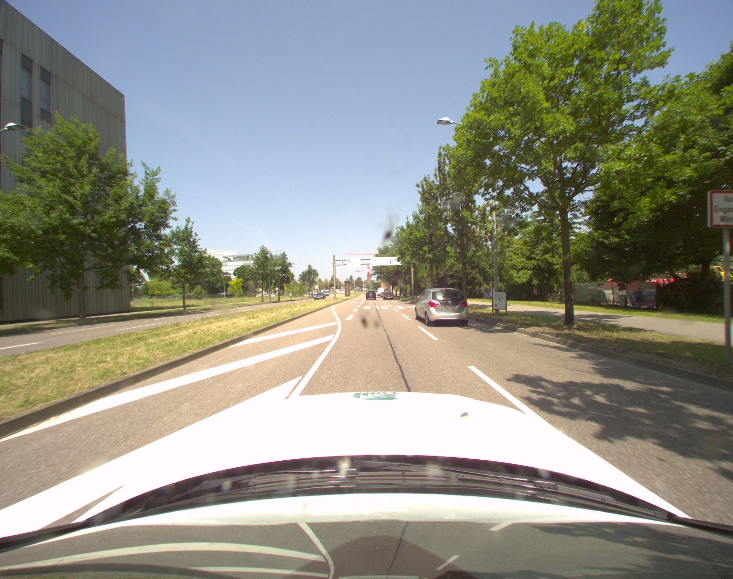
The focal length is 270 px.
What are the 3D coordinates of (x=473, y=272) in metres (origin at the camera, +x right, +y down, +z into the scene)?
(15.03, -2.29, 40.47)

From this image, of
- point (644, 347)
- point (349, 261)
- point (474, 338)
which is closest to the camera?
point (644, 347)

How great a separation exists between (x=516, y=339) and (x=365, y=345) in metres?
4.43

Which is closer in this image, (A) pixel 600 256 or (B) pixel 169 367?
(B) pixel 169 367

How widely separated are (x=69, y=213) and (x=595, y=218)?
110ft

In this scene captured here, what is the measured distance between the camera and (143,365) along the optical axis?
17.1 feet

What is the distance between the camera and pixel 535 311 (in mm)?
15391

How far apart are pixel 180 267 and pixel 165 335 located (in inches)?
905

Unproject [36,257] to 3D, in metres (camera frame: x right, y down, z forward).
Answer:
(-19.26, -1.74, 15.77)

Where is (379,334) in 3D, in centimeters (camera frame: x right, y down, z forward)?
(29, 160, 967)

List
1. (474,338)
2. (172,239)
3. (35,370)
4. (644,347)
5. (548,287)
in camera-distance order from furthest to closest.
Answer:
(548,287), (172,239), (474,338), (644,347), (35,370)

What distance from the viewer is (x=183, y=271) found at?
27.9 meters

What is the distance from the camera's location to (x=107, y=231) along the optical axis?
70.8 ft

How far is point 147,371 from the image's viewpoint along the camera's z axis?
4898 millimetres

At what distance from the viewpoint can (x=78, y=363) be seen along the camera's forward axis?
17.9 ft

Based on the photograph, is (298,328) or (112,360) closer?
(112,360)

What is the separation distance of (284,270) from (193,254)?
95.4 ft

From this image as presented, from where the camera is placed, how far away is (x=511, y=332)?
9.42m

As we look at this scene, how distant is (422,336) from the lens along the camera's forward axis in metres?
8.91

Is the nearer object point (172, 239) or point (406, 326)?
point (406, 326)

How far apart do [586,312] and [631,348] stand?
29.2 feet

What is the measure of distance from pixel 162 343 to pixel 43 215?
16033mm

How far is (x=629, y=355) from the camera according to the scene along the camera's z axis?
538cm
